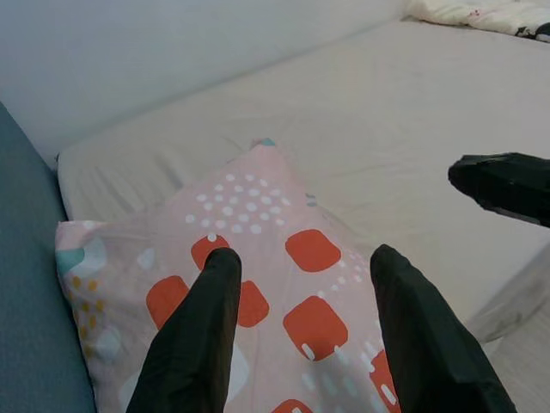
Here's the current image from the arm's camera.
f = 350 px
| deeper of the point at (347, 150) and the rumpled white cloth at (481, 13) | the rumpled white cloth at (481, 13) |
| farther from lens, the point at (233, 144) or the point at (362, 72) | the point at (362, 72) |
| depth at the point at (18, 234) | 40.7 cm |
| the point at (319, 164) depth estimate | 69.7 cm |
| distance from camera to the point at (347, 261) | 39.1 cm |
| sensor-to-point at (179, 65) distance | 91.2 cm |
| the rumpled white cloth at (481, 13) to the point at (233, 144) dist | 92.0 cm |
| the point at (362, 72) to the point at (347, 261) dist | 72.1 cm |
